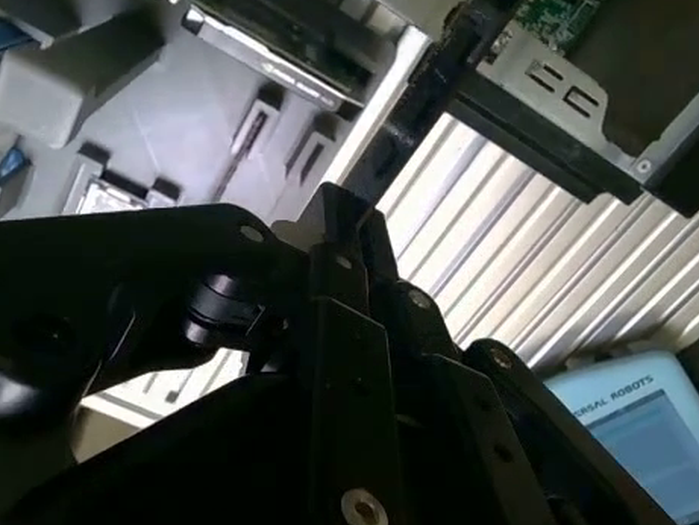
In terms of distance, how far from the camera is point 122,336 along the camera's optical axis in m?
0.088

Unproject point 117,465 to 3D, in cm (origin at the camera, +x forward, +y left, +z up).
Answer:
(6.6, 2.6, -2.2)

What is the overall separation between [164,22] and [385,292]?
26.1 cm

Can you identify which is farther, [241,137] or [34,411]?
[241,137]

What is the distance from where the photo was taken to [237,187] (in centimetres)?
36.7

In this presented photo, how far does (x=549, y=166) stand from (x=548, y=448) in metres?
0.155

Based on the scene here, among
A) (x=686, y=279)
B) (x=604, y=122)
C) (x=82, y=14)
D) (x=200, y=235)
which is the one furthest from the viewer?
(x=686, y=279)

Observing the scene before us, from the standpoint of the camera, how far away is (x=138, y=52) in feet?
0.948

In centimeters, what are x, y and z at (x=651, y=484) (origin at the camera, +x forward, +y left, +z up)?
(48.4, -23.7, -17.4)

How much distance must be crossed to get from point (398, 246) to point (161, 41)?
7.59 inches

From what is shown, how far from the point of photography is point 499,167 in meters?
0.377

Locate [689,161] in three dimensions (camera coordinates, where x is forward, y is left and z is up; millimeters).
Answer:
(198, -110, 33)

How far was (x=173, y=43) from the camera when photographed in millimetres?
323

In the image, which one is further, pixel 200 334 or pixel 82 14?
pixel 82 14

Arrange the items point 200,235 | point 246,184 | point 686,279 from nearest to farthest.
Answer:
1. point 200,235
2. point 246,184
3. point 686,279

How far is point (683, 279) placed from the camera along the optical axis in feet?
1.400

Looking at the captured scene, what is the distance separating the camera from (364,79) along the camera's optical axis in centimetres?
29.8

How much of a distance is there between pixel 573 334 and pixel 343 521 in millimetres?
418

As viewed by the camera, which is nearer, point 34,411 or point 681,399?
point 34,411

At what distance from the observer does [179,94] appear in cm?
33.7

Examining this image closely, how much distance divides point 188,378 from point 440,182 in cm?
23.9

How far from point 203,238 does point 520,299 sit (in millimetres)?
359

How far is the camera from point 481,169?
377 mm
